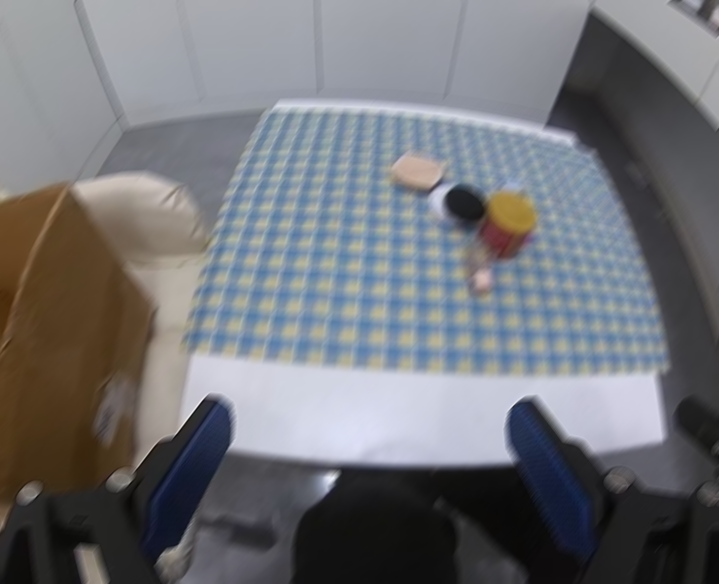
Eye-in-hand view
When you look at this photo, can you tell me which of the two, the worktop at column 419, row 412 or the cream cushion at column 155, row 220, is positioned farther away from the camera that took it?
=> the cream cushion
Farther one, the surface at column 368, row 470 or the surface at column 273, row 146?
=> the surface at column 273, row 146
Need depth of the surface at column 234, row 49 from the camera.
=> 41.8 inches
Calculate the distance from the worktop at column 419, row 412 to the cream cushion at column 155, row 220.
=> 14.9 inches
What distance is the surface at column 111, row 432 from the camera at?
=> 11.8 inches
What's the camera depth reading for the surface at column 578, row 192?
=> 19.3 inches
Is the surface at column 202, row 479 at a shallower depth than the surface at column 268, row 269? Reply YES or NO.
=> YES
